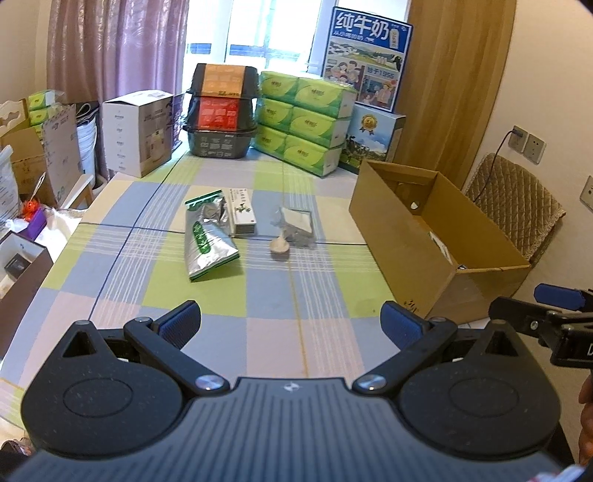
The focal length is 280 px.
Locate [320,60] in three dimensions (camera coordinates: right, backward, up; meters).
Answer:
(0.187, -1.508, 1.118)

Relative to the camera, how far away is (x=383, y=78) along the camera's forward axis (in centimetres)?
64.4

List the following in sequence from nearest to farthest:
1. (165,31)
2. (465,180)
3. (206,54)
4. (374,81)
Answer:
(374,81) → (465,180) → (165,31) → (206,54)

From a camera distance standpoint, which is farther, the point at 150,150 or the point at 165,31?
the point at 165,31

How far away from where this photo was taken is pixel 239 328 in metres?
0.336

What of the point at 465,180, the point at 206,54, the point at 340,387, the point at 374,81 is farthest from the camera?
the point at 206,54

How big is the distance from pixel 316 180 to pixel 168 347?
0.674m

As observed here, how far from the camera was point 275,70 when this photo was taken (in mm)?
670

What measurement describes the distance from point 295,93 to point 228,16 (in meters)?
1.223

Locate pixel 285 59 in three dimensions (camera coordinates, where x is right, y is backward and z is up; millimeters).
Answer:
(-37, -1611, 1199)

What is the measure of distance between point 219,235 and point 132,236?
0.560ft

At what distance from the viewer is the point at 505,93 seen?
73.5 cm

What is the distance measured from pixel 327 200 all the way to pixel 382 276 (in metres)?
0.245

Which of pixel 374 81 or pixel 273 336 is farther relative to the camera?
pixel 374 81

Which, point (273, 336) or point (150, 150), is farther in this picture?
point (150, 150)

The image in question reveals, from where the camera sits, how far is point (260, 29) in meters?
1.440

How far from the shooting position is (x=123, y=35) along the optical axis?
1036 millimetres

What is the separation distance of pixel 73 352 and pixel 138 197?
21.25 inches

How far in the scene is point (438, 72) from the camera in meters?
0.724

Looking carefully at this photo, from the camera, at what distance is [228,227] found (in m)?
0.484

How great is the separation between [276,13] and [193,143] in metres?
1.412

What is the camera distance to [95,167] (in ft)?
4.440

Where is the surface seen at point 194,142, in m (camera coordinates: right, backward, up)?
(-0.261, -0.684, 0.252)
